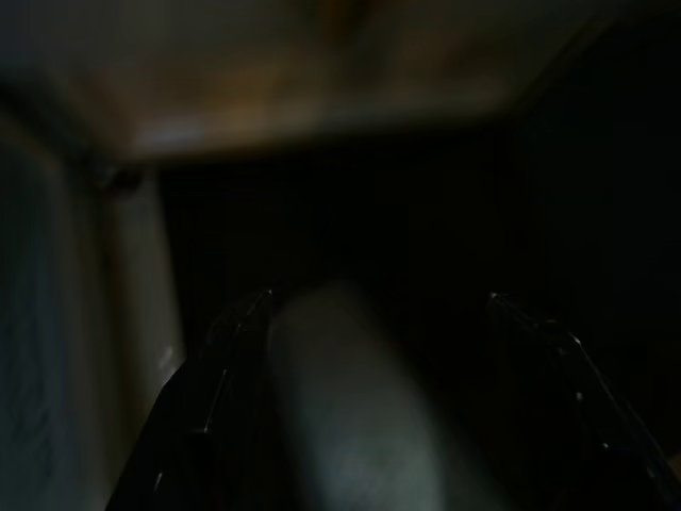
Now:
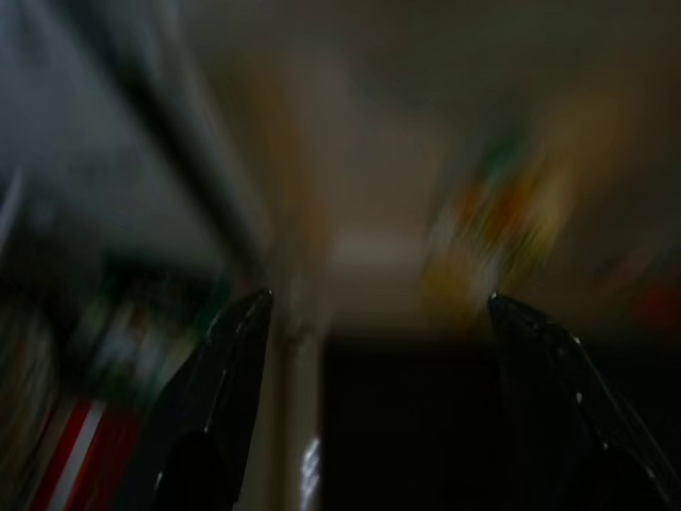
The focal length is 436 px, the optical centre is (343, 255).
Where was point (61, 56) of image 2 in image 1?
out of view
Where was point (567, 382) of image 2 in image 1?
on the gripper
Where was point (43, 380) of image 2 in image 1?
out of view
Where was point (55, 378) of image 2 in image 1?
out of view
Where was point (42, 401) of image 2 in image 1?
out of view
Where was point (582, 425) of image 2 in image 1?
on the gripper
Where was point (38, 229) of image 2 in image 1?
out of view
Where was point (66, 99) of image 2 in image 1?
out of view
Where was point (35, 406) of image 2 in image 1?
out of view
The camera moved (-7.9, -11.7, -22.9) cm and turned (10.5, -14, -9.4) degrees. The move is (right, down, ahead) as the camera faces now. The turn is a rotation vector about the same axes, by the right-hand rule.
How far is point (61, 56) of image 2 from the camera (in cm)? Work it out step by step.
In image 1: out of view, so can't triangulate
Estimated depth ≈ 26.5 cm
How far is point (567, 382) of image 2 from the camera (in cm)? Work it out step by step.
In image 1: it moves with the camera, so can't triangulate
Estimated depth ≈ 7.5 cm
